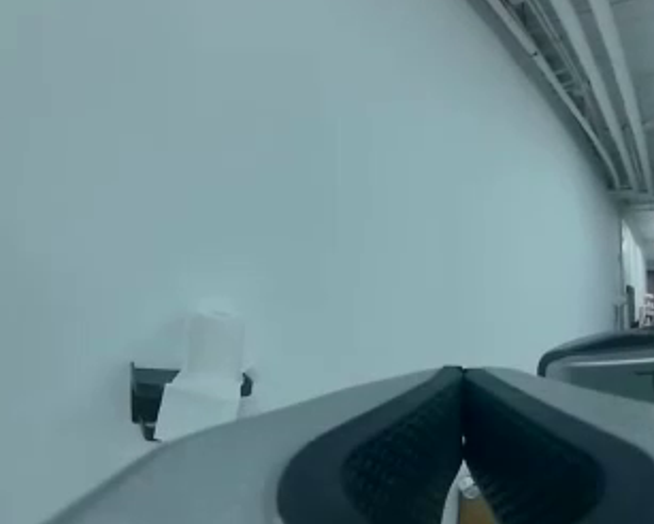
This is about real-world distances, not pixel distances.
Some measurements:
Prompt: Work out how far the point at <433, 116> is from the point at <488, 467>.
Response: 39.9 in

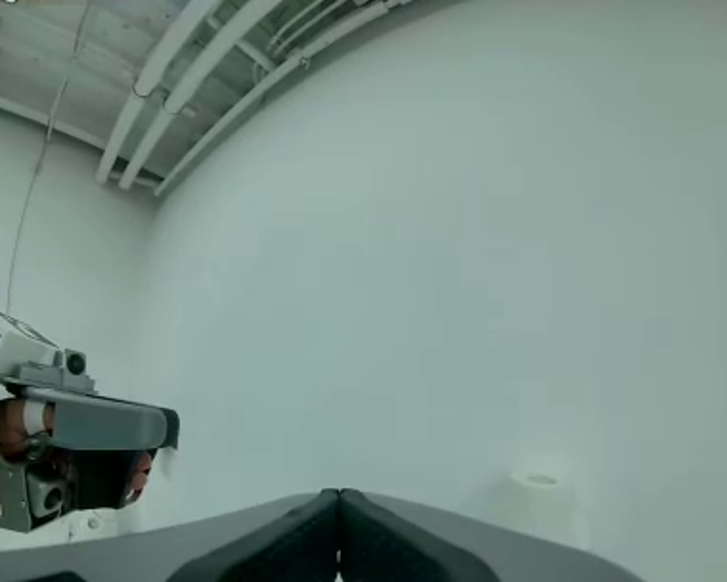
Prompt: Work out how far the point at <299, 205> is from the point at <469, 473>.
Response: 30.1 in

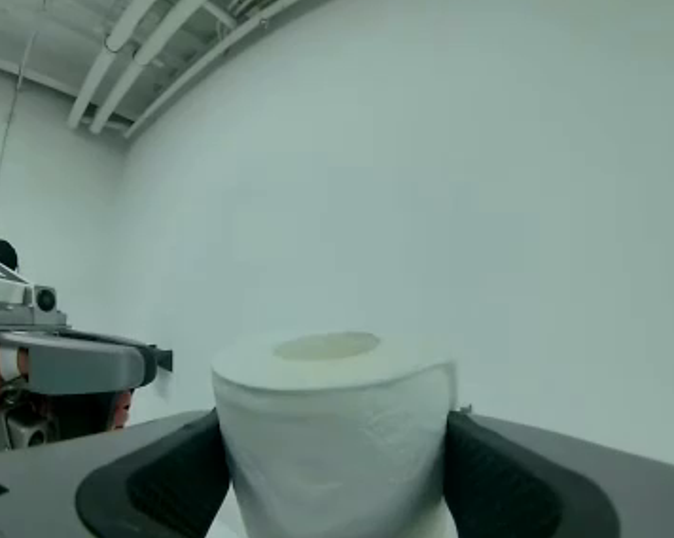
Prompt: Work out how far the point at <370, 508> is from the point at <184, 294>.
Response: 47.2 in

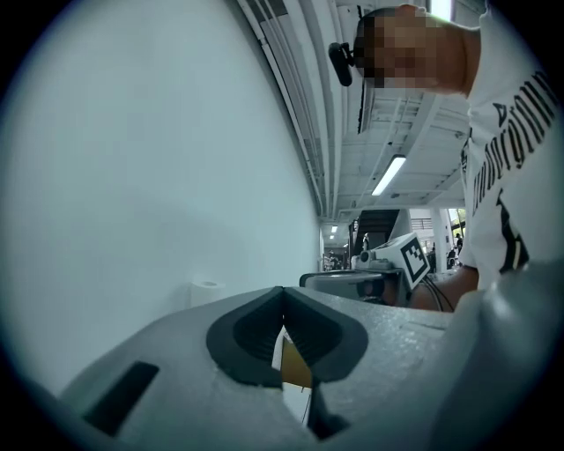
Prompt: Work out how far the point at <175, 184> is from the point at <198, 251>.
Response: 7.1 in

